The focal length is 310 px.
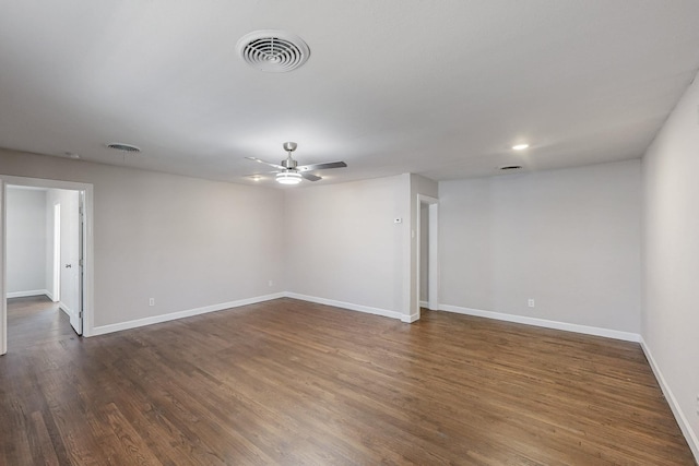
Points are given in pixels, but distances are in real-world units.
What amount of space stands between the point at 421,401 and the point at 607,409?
1567mm

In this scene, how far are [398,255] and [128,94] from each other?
14.2 ft

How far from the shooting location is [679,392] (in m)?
2.46

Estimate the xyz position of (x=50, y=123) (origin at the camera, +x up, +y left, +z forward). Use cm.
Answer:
(103, 281, 294)

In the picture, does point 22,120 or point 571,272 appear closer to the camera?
point 22,120

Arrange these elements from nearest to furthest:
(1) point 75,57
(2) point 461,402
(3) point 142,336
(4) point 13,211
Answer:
(1) point 75,57, (2) point 461,402, (3) point 142,336, (4) point 13,211

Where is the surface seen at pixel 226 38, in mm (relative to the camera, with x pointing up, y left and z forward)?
(1023, 647, 1642)

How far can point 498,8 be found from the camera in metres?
1.42

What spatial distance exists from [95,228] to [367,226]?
4.29m

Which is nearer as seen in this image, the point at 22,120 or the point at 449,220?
the point at 22,120

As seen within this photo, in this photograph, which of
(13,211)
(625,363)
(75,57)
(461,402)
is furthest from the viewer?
(13,211)

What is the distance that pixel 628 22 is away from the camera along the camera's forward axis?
1511 millimetres

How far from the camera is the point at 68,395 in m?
2.89

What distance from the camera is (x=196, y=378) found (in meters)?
3.25

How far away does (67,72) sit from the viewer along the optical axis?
2.01 m

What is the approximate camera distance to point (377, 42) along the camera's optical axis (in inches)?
65.9

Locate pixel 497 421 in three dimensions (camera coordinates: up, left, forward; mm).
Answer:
(-1511, -1183, 2494)

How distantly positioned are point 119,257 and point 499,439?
5403mm

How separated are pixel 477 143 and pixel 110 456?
422 cm

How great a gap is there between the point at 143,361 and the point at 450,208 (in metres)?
5.30

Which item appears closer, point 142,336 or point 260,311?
point 142,336

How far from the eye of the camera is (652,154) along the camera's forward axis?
348cm

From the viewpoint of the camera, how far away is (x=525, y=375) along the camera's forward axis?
3.30 metres
